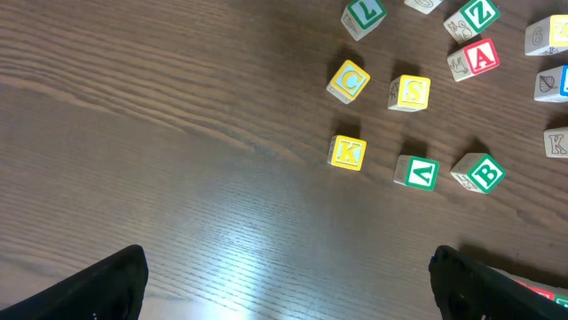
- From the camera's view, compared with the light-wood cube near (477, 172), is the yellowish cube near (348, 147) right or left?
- Left.
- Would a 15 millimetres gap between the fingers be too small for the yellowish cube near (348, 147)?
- Yes.
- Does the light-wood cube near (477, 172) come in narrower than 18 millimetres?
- No.
